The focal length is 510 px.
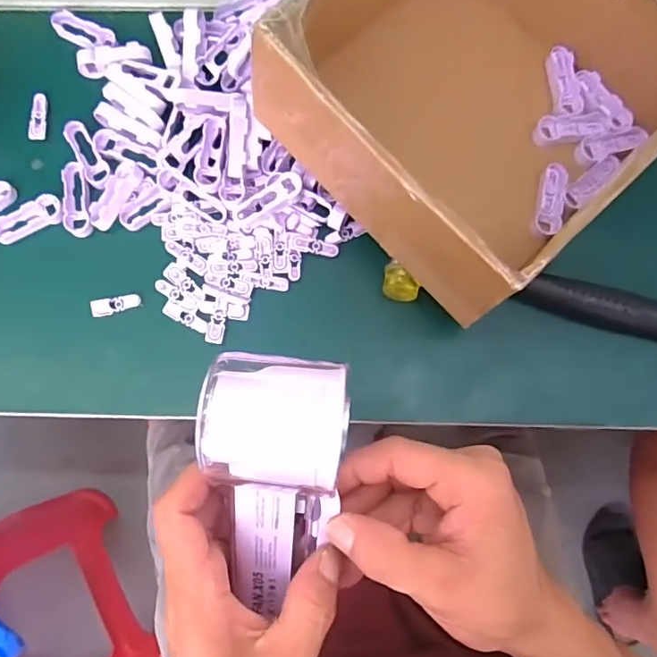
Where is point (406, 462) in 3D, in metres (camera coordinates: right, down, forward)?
(0.036, 0.065, 0.236)

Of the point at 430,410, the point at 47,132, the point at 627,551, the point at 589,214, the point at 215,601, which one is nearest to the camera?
the point at 215,601

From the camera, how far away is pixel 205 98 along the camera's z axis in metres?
0.365

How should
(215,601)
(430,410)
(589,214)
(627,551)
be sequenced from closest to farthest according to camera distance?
1. (215,601)
2. (589,214)
3. (430,410)
4. (627,551)

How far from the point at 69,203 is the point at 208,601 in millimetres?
288

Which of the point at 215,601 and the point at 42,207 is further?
the point at 42,207

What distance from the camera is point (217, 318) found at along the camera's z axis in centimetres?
34.9

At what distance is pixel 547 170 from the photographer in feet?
1.161

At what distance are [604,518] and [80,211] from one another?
3.224ft

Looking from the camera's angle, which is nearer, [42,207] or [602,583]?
[42,207]

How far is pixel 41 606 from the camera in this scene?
3.169 feet

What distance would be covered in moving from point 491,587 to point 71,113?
0.410 m

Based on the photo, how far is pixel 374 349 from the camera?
35.0 centimetres

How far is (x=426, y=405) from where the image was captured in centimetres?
34.1

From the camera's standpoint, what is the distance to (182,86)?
1.220ft

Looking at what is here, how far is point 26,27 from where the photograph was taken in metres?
0.389

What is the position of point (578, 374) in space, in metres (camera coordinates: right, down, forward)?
(0.172, 0.035, 0.356)

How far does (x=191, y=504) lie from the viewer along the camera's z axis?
0.740 ft

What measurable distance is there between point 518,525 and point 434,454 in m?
0.047

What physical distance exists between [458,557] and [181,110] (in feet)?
1.091

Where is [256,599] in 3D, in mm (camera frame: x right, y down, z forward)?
(-38, 143, 250)

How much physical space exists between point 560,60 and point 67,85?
0.347 m

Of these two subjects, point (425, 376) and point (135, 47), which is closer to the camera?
point (425, 376)
